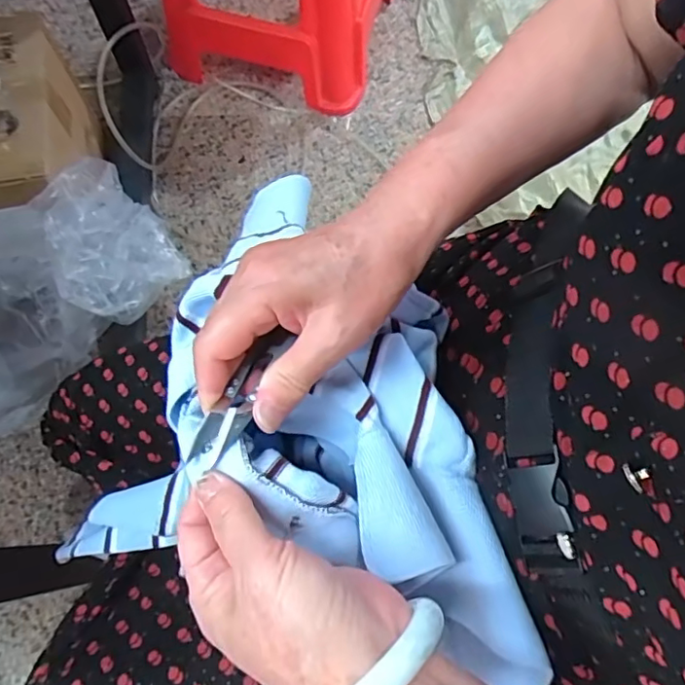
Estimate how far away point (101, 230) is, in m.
0.860
